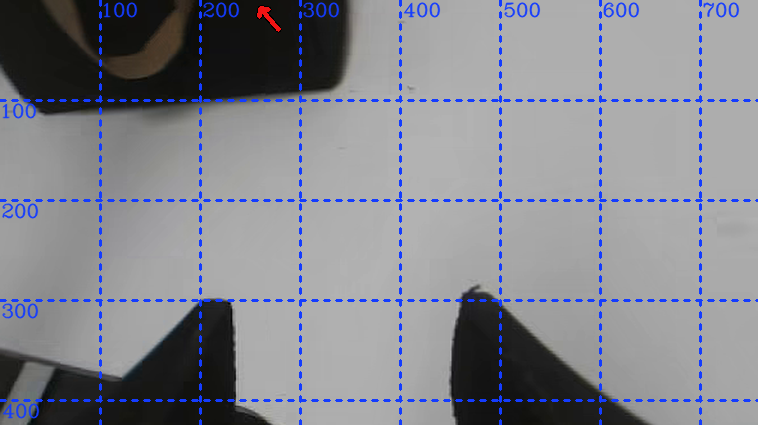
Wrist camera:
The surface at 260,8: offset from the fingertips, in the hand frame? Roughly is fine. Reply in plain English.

The arm brings its fingertips to the surface at 260,8 by translating the gripper 5 cm left, 3 cm up and 33 cm forward.

